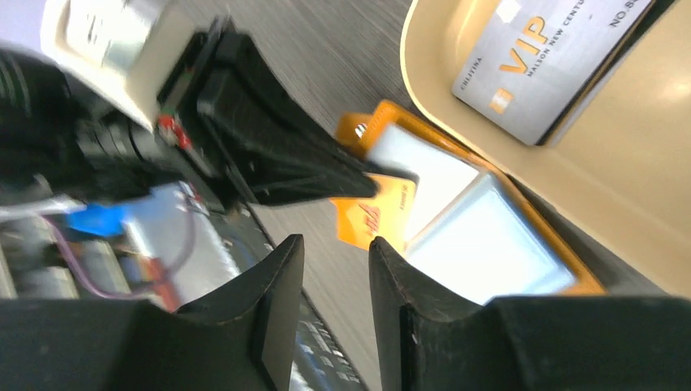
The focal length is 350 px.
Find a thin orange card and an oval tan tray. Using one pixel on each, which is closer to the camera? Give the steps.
Thin orange card: at (372, 217), depth: about 25.7 cm
Oval tan tray: at (613, 175), depth: about 15.9 cm
Compare the depths: 15.9 < 25.7
Closer: oval tan tray
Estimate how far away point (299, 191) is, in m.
0.236
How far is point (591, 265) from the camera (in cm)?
17.8
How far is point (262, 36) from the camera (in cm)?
32.1
